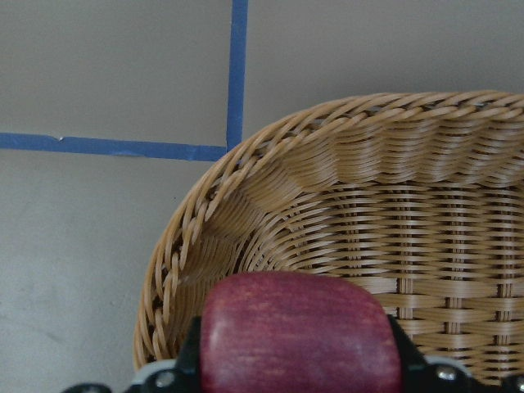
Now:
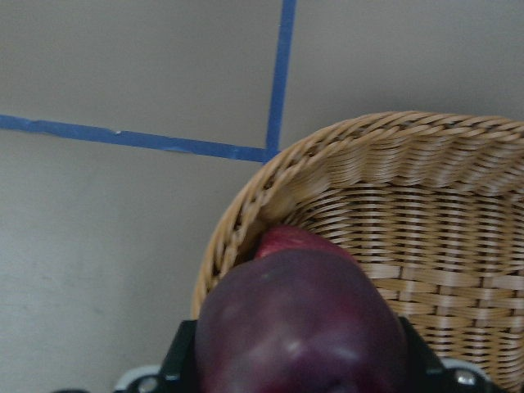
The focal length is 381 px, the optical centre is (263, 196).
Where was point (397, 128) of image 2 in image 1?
[363, 116]
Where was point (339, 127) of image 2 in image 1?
[290, 120]
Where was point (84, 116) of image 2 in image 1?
[23, 124]
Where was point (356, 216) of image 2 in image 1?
[338, 223]
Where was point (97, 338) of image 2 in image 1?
[55, 365]
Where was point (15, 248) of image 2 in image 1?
out of view
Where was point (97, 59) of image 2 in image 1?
[32, 59]
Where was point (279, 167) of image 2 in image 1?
[223, 173]
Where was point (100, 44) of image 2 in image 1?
[34, 42]
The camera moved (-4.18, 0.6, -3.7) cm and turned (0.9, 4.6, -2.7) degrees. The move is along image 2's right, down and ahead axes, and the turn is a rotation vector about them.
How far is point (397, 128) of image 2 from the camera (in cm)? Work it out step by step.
Match in image 1: (363, 116)
Lens distortion: small
Corrected for the turn = (363, 116) rotated by (-0.9, -4.6, 2.7) degrees = (334, 128)
Parallax in x = 334 − 397 = -63 px
Pixels from centre = 334 − 263 = 71 px
Depth = (focal length × move right − pixels from centre × move ahead) / parallax = (381 × (-4.18) − 71 × (-3.7)) / (-63) = (-1592.58 − (-262.7)) / (-63) = -1329.88 / (-63) = 21.1 cm
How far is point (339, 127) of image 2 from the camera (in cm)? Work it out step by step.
Match in image 1: (290, 120)
Lens distortion: small
Corrected for the turn = (290, 120) rotated by (-0.9, -4.6, 2.7) degrees = (263, 127)
Parallax in x = 263 − 339 = -76 px
Pixels from centre = 263 − 263 = 0 px
Depth = (focal length × move right − pixels from centre × move ahead) / parallax = (381 × (-4.18) − 0 × (-3.7)) / (-76) = (-1592.58 − 0) / (-76) = -1592.58 / (-76) = 21.0 cm
